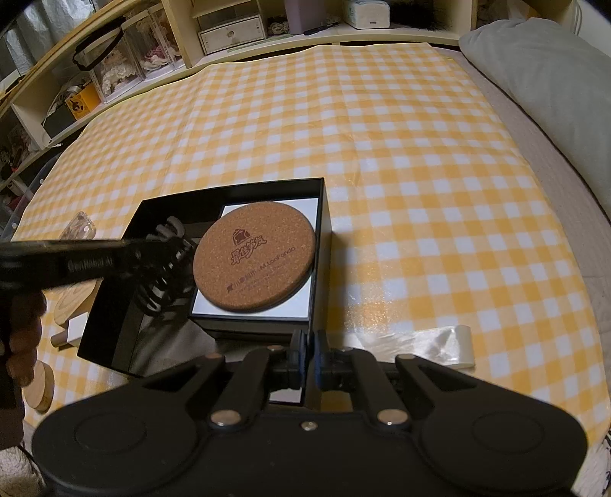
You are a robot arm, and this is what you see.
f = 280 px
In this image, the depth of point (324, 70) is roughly 432 millimetres.
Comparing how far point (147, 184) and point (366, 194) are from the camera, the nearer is point (366, 194).
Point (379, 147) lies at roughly 319 millimetres from the camera.
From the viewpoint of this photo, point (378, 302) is 226 millimetres away.
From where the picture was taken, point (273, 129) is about 369 millimetres away.
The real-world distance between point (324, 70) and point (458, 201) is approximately 359 millimetres.
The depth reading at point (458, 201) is 265 millimetres.
